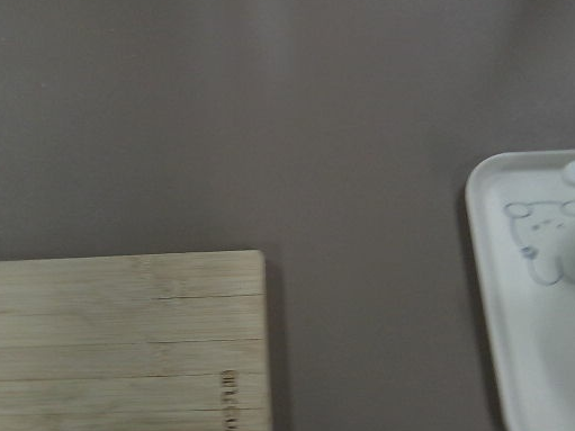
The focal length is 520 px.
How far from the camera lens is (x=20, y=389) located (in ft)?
1.166

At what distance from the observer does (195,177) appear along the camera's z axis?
41.7 cm

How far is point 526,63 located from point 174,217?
309mm

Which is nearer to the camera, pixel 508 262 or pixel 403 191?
pixel 508 262

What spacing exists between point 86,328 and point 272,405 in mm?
141

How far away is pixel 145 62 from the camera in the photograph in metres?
0.461

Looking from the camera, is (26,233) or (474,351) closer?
(474,351)

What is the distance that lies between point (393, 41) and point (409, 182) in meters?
0.132

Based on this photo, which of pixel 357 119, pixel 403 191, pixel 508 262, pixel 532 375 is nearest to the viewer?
pixel 532 375

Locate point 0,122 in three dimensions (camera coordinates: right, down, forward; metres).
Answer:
(-0.245, -0.080, 0.452)

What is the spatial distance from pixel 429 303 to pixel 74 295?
0.252 m

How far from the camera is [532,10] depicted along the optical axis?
445mm

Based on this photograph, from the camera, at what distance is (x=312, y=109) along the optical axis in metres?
0.429

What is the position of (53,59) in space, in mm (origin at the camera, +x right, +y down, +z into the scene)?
(-208, -139, 471)

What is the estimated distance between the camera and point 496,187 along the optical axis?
15.26 inches

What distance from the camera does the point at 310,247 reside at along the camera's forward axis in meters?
0.387

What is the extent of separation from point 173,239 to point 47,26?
0.811 ft

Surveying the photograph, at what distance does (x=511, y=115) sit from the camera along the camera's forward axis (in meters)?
0.412

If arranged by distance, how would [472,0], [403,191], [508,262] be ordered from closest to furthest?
[508,262] < [403,191] < [472,0]

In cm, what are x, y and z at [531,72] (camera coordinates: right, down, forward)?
(19.7, -11.6, 42.4)

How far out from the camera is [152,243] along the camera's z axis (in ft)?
1.309

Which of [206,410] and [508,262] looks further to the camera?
[508,262]

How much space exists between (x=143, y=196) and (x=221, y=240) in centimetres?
7.4
